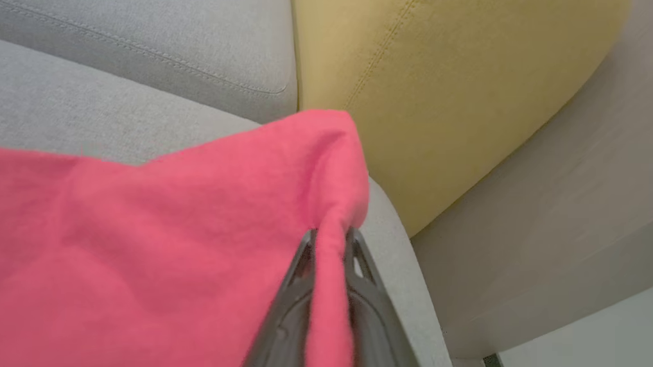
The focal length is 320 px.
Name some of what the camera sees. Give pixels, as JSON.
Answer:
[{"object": "garment", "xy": [108, 264]}]

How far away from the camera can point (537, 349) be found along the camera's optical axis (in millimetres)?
606

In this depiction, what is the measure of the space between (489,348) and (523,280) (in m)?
0.28

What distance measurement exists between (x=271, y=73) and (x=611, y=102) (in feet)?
1.52

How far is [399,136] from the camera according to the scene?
0.45 metres

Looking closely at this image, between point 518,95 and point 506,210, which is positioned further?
point 506,210

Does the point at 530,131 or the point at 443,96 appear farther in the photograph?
the point at 530,131

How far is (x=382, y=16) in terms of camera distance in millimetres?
380

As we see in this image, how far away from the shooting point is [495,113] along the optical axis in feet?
1.42

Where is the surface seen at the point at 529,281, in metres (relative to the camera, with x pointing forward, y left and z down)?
(0.444, -0.296, 0.143)

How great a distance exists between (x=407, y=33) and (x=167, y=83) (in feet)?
0.95

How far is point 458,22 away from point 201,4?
1.150 feet

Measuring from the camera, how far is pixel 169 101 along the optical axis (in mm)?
287

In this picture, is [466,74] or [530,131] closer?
[466,74]

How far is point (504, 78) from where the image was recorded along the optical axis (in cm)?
39.8

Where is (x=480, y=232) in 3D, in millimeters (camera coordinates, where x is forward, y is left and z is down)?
(527, -261, 83)

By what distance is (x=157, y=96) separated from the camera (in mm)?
285

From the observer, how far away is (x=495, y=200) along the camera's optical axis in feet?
1.70
